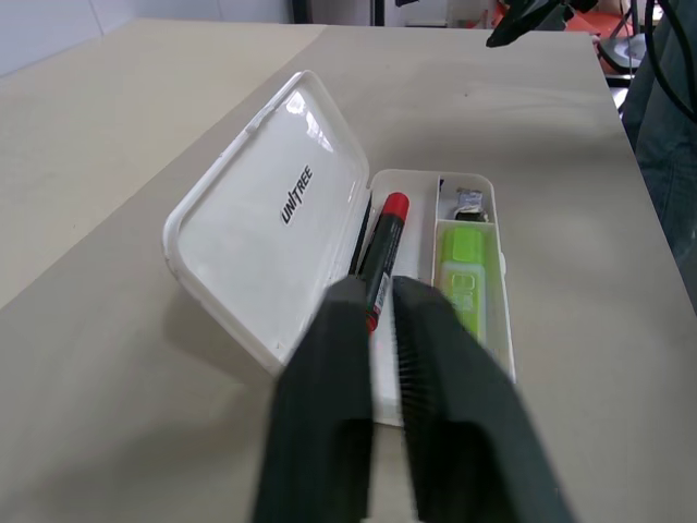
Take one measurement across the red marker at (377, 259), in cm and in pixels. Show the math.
Actual span ≈ 1.8 cm
Endpoints: (363, 256), (393, 264)
Span in pixels = √((393 - 363)² + (264 - 256)²) = 31 px
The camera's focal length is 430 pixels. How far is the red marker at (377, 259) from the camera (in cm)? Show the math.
Depth = focal length · actual span / span in pixels = 430 · 1.8 / 31 = 25.0 cm
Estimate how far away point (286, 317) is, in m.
0.19
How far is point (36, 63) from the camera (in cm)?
61.1
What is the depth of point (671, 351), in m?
0.20
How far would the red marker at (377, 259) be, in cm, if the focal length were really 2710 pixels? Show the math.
Depth = focal length · actual span / span in pixels = 2710 · 1.8 / 31 = 157.4 cm
